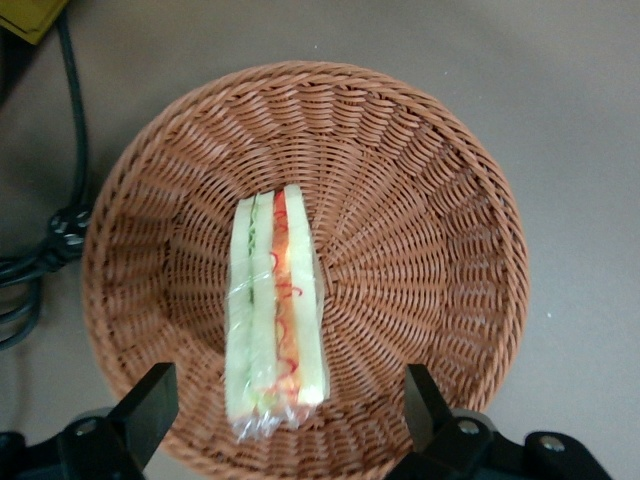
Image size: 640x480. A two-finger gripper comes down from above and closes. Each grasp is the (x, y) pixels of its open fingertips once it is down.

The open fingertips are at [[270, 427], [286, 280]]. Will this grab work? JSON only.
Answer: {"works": false, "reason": "slips"}

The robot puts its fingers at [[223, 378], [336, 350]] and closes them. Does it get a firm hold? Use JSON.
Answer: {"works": true}

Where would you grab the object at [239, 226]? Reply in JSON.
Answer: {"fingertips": [[200, 336], [345, 329]]}

